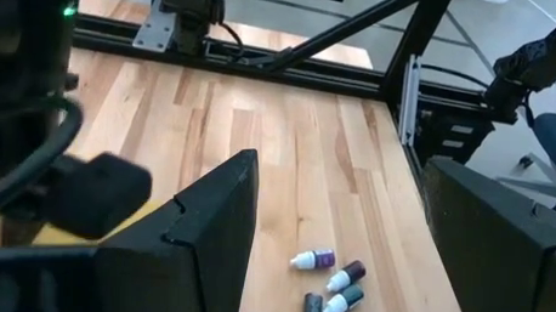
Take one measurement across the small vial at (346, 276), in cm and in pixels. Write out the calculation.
Real size ≈ 4.8 cm
Endpoints: (328, 290), (363, 264)
Size in the image = √((363 - 328)² + (290 - 264)²) = 44 px
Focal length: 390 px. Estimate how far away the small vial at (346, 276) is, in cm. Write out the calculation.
Depth = focal length · real size / size in the image = 390 · 4.8 / 44 = 42.5 cm
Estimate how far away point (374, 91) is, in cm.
71.3
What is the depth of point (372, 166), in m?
0.581
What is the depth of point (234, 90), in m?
0.631
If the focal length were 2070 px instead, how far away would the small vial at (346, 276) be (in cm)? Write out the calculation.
Depth = focal length · real size / size in the image = 2070 · 4.8 / 44 = 225.8 cm
